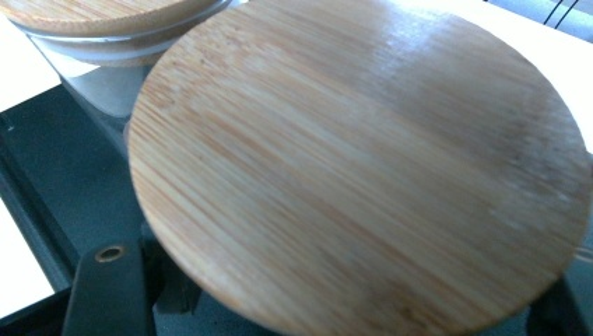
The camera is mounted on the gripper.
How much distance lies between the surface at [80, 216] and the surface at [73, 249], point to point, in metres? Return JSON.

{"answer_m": 0.015}

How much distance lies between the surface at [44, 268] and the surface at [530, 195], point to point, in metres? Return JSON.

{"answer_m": 0.140}

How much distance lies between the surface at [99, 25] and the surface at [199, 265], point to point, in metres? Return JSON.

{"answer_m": 0.062}

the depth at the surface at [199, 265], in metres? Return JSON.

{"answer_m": 0.032}

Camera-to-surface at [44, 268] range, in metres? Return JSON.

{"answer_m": 0.106}

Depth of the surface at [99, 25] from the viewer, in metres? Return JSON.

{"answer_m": 0.065}

